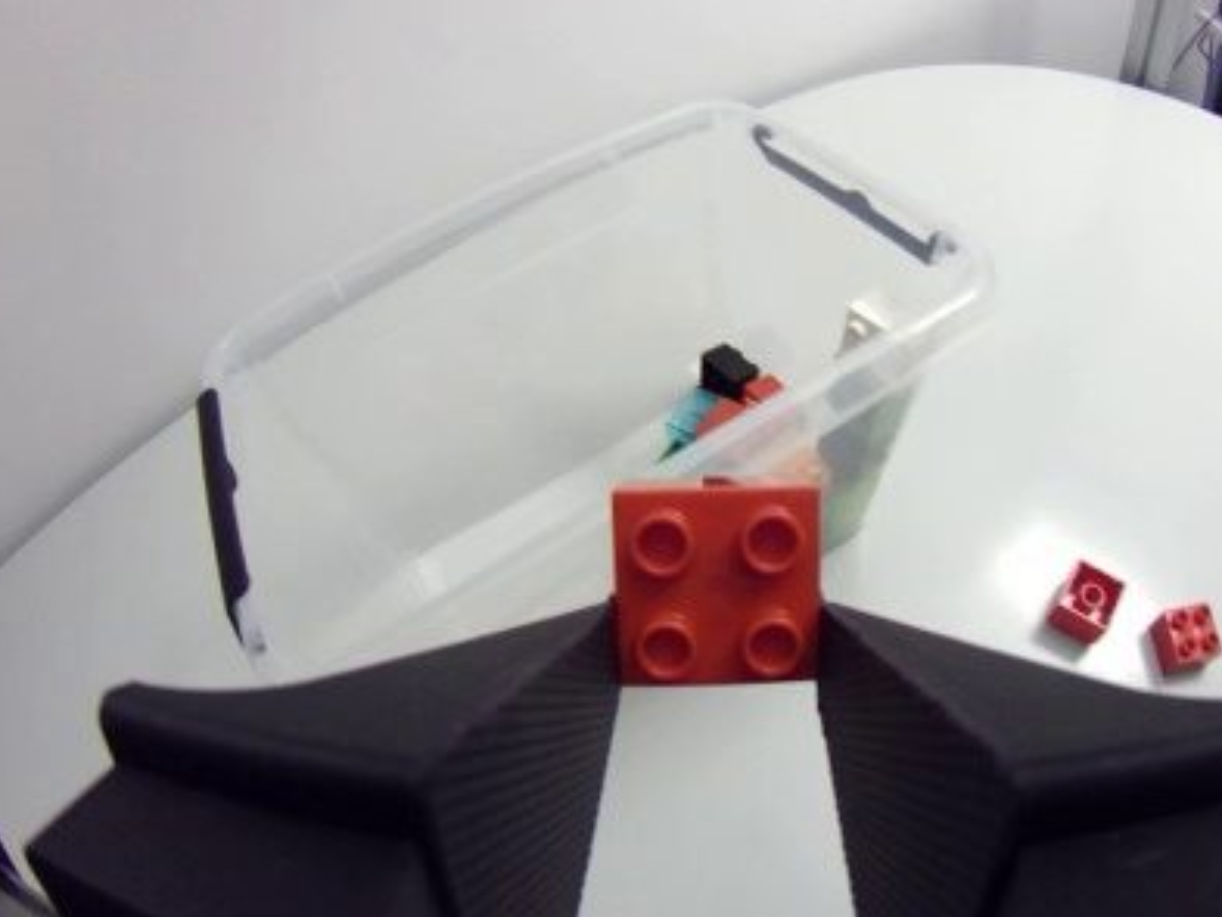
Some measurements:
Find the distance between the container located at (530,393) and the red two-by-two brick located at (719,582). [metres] ~0.28m
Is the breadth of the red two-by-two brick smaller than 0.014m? No
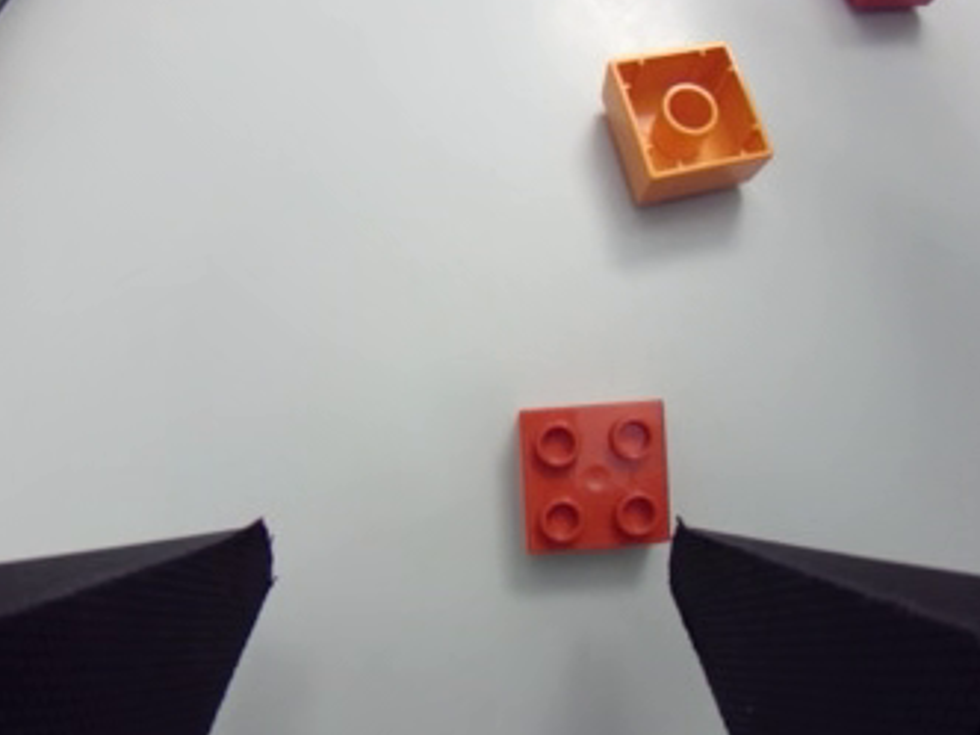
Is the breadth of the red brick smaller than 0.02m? No
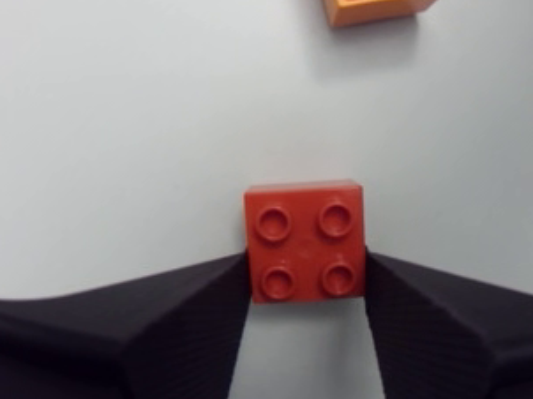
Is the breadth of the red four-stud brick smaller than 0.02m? No
